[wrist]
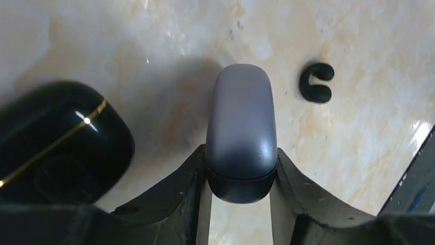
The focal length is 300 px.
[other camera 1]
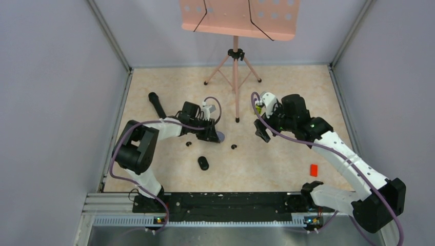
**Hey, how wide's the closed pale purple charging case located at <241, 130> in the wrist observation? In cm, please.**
About 2.6 centimeters

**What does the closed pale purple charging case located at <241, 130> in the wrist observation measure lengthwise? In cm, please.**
About 5.7 centimeters

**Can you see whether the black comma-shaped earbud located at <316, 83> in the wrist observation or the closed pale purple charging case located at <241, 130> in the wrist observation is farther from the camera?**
The black comma-shaped earbud

